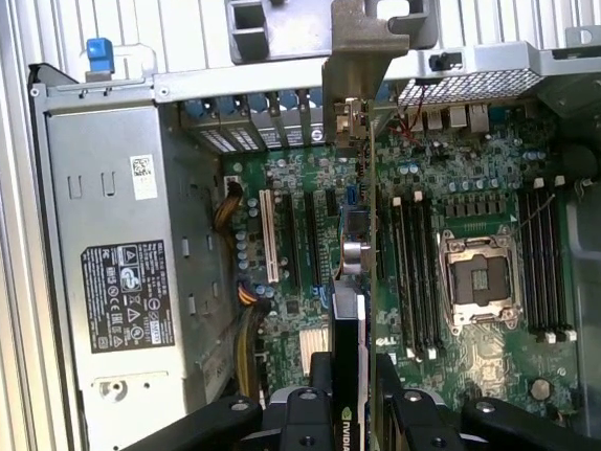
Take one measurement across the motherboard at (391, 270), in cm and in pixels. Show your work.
Real size ~ 31.6 cm
Opposite edges: (239, 280), (568, 259)
Size in the image = sqrt((568 - 239)**2 + (280 - 259)**2) = 330 px
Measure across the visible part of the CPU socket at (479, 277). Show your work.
Real size ~ 8.2 cm
Opposite edges: (476, 238), (484, 322)
Size in the image = sqrt((484 - 476)**2 + (322 - 238)**2) = 84 px
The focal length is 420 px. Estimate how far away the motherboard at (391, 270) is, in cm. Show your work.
Distance = focal length * real size / size in the image = 420 * 31.6 / 330 = 40.2 cm
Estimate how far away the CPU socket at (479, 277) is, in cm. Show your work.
Distance = focal length * real size / size in the image = 420 * 8.2 / 84 = 41.0 cm
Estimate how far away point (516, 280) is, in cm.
39.6
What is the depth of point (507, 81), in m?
0.293
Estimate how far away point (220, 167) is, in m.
0.386
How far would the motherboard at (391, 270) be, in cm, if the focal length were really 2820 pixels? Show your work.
Distance = focal length * real size / size in the image = 2820 * 31.6 / 330 = 270.0 cm
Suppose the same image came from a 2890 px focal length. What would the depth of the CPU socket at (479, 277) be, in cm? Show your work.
Distance = focal length * real size / size in the image = 2890 * 8.2 / 84 = 282.1 cm
